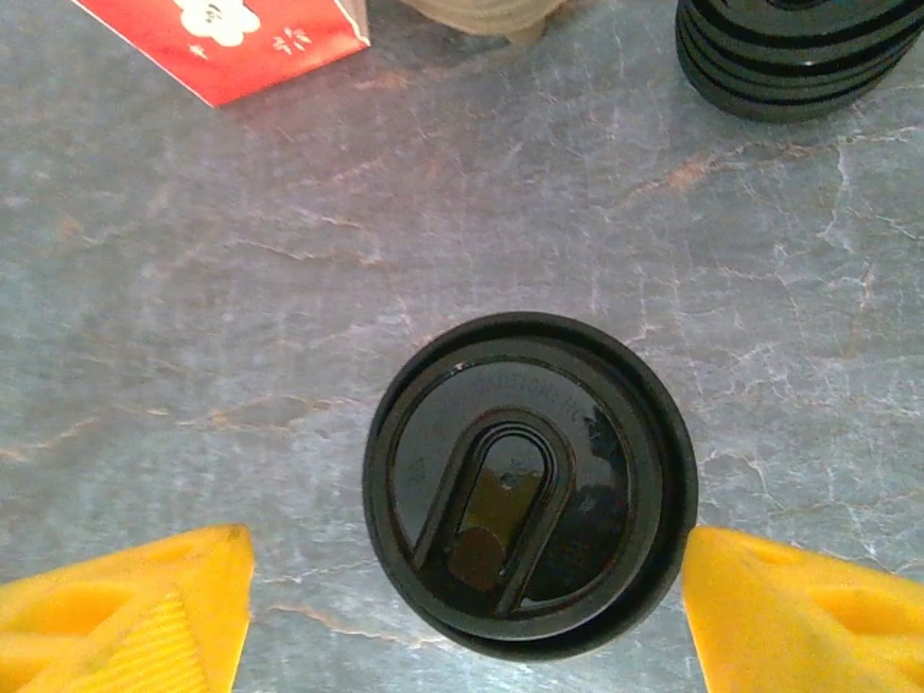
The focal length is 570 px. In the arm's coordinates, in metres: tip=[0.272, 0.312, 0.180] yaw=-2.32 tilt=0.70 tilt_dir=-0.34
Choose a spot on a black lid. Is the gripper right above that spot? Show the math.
Black lid: pixel (530, 469)
Where the gripper would land: (525, 523)
Gap right in the image: about 0.001 m
Gap up in the image: about 0.012 m
Image right, in the arm's axes = (cos(yaw), sin(yaw)) = (cos(-2.32), sin(-2.32)) = (-0.681, -0.732)
Image up, in the arm's axes = (-sin(yaw), cos(yaw)) = (0.732, -0.681)
Move = gap right * image right + gap up * image up = 0.001 * (-0.681, -0.732) + 0.012 * (0.732, -0.681) = (0.008, -0.009) m
Goal = tip + move = (0.272, 0.312) + (0.008, -0.009) = (0.280, 0.303) m
Length of the move = sqrt(0.008^2 + (-0.009)^2) = 0.012 m
Lined up (within 0.02 m)? 0.012 < 0.02, so yes
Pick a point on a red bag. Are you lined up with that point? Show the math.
Red bag: pixel (228, 49)
Where the gripper would land: (525, 523)
Gap right in the image: about -0.174 m
Gap up in the image: about 0.225 m
Image right, in the arm's axes = (cos(yaw), sin(yaw)) = (cos(-2.32), sin(-2.32)) = (-0.681, -0.732)
Image up, in the arm's axes = (-sin(yaw), cos(yaw)) = (0.732, -0.681)
Move = gap right * image right + gap up * image up = -0.174 * (-0.681, -0.732) + 0.225 * (0.732, -0.681) = (0.283, -0.026) m
Goal = tip + move = (0.272, 0.312) + (0.283, -0.026) = (0.555, 0.286) m
Length of the move = sqrt(0.283^2 + (-0.026)^2) = 0.284 m
Lined up (within 0.02 m)? 0.284 >= 0.02, so no
